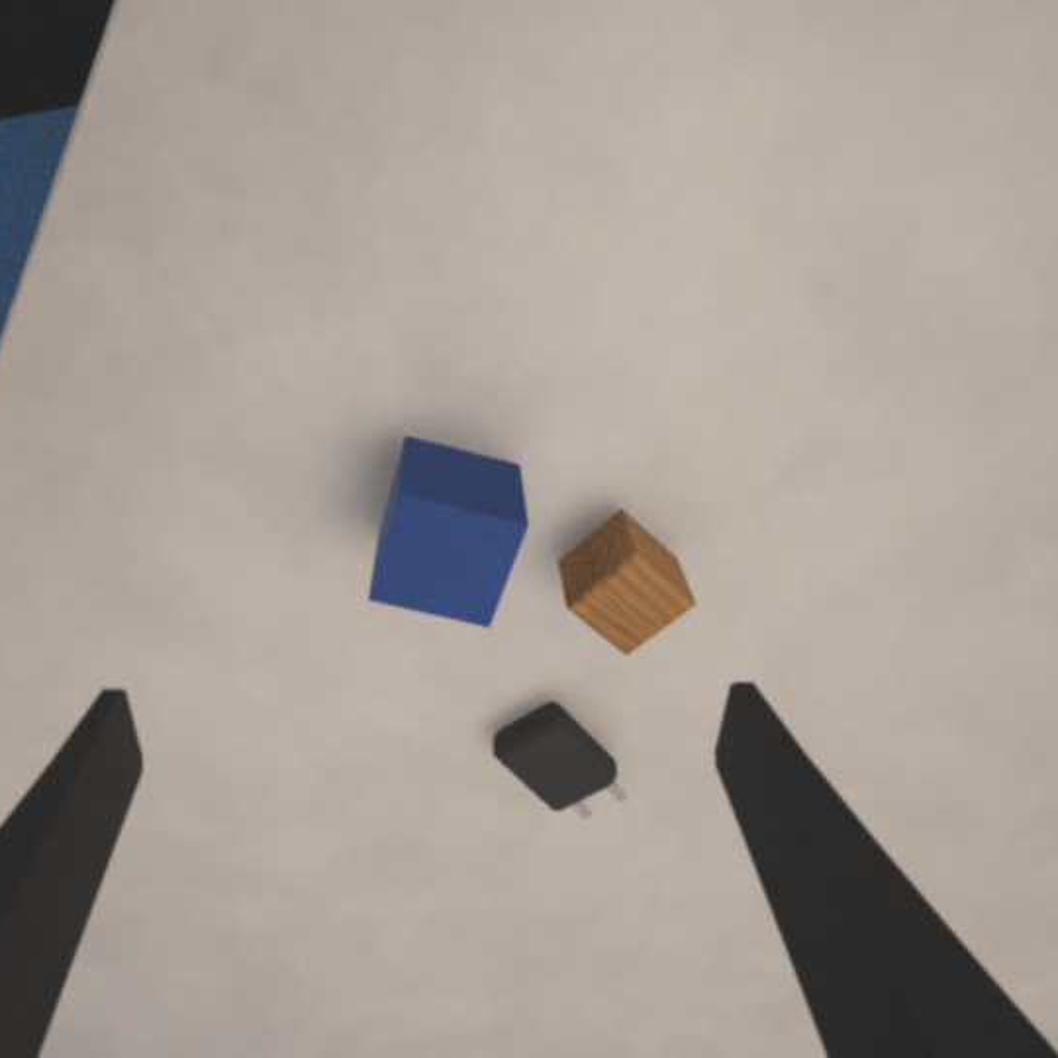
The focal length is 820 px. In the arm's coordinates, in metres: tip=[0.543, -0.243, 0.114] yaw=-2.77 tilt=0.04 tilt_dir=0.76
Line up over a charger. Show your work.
Charger: pixel (557, 759)
Spot straight below the gripper: (444, 355)
Gap right in the image ≈ 0.048 m
Gap up in the image ≈ -0.172 m
Image right, in the arm's axes = (cos(yaw), sin(yaw)) = (cos(-2.77), sin(-2.77)) = (-0.932, -0.363)
Image up, in the arm's axes = (-sin(yaw), cos(yaw)) = (0.363, -0.932)
Move = gap right × image right + gap up × image up = 0.048 × (-0.932, -0.363) + (-0.172) × (0.363, -0.932) = (-0.107, 0.143) m
Goal = tip + move = (0.543, -0.243) + (-0.107, 0.143) = (0.436, -0.100) m
Distance to move = √((-0.107)² + 0.143²) = 0.179 m
Already lined up (within 0.02 m)? 0.179 ≥ 0.02, so no
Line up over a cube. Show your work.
Cube: pixel (449, 533)
Spot straight below the gripper: (444, 355)
Gap right in the image ≈ 0.002 m
Gap up in the image ≈ -0.044 m
Image right, in the arm's axes = (cos(yaw), sin(yaw)) = (cos(-2.77), sin(-2.77)) = (-0.932, -0.363)
Image up, in the arm's axes = (-sin(yaw), cos(yaw)) = (0.363, -0.932)
Move = gap right × image right + gap up × image up = 0.002 × (-0.932, -0.363) + (-0.044) × (0.363, -0.932) = (-0.018, 0.040) m
Goal = tip + move = (0.543, -0.243) + (-0.018, 0.040) = (0.525, -0.203) m
Distance to move = √((-0.018)² + 0.040²) = 0.044 m
Already lined up (within 0.02 m)? 0.044 ≥ 0.02, so no
